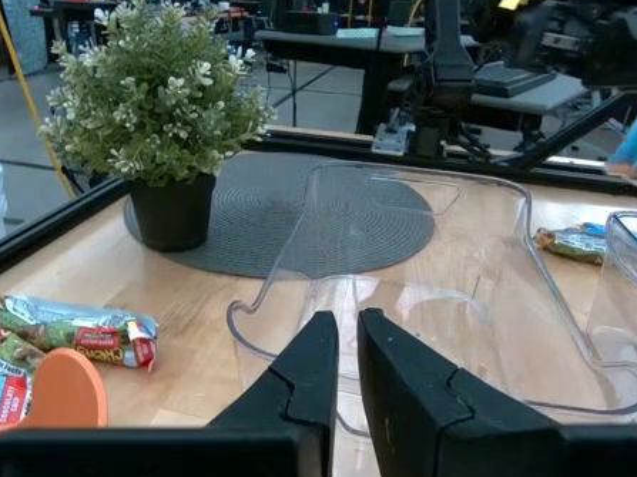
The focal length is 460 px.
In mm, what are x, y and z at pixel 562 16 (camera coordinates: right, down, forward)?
(206, -188, 397)

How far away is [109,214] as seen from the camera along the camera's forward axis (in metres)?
0.534

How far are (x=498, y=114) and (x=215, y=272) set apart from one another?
883mm

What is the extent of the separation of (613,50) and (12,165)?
3.483m

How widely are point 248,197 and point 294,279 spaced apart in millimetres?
206

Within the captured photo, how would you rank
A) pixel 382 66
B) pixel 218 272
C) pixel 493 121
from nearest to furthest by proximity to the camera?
pixel 218 272
pixel 493 121
pixel 382 66

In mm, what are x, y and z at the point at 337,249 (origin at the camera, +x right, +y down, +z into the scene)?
(19, 12, 489)

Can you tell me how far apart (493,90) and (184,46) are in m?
0.888

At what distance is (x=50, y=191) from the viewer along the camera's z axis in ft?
8.774

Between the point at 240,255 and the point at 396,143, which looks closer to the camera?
the point at 240,255

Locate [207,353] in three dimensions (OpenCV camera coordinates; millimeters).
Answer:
(-82, 85, 337)

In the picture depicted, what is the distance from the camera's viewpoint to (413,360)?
78mm

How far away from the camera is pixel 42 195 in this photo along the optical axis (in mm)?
2605

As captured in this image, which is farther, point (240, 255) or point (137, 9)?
point (240, 255)

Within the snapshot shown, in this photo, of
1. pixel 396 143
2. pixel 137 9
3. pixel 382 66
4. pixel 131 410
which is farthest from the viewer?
pixel 382 66

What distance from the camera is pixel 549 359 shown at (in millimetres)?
356

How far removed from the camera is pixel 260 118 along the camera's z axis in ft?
1.365

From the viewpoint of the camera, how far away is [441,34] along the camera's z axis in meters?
0.649

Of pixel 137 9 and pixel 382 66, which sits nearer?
pixel 137 9

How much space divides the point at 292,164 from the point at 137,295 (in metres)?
0.395

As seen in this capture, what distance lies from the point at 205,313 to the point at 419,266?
0.717 feet

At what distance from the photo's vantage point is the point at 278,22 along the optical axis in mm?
1356

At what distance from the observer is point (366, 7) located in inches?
56.58
